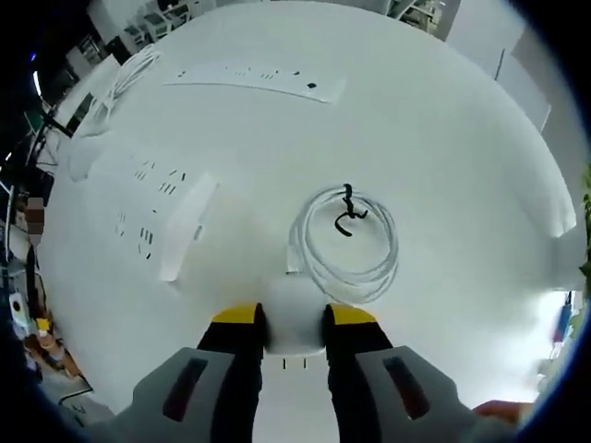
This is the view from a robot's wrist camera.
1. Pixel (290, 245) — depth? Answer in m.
Approximately 0.163 m.
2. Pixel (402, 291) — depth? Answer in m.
Approximately 0.149 m.
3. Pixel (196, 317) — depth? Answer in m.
Approximately 0.152 m.
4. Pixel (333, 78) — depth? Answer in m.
Approximately 0.215 m.
